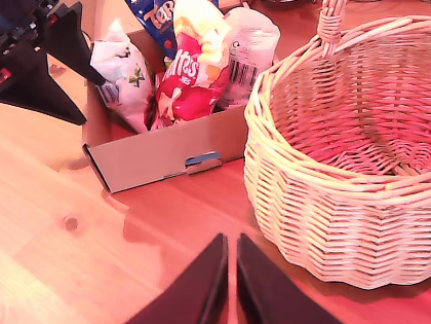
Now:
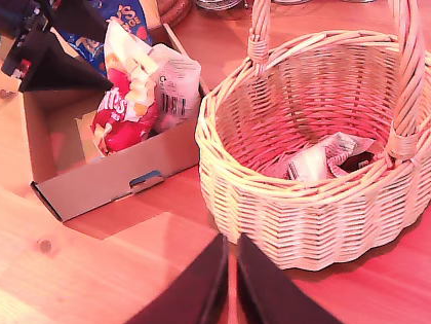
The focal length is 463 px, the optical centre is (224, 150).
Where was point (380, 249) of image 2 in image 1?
out of view
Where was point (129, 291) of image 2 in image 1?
[152, 284]
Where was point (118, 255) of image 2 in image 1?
[145, 243]
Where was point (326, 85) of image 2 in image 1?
[404, 82]
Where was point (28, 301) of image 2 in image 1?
[44, 280]
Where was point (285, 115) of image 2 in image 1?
[351, 111]
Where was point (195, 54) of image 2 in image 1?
hidden
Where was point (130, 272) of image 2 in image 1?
[156, 263]
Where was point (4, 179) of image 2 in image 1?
[41, 151]
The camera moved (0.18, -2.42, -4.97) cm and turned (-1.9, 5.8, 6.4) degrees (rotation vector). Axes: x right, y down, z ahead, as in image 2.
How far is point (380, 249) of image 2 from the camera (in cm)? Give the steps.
In image 1: out of view, so can't triangulate
Depth by eye ≈ 40.9 cm
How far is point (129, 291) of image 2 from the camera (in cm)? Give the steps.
In image 1: (152, 284)
Lens distortion: small
Without the rotation = (152, 284) rotated by (1.9, -5.8, -6.4) degrees = (119, 280)
Parallax in y = 280 - 291 = -11 px
Pixels from centre = 280 - 150 = 130 px
Depth = (focal length × move down - pixels from centre × move ahead) / parallax = (463 × (-2.42) - 130 × (-4.97)) / (-11) = (-1120.46 - (-646.1)) / (-11) = -474.36 / (-11) = 43.1 cm
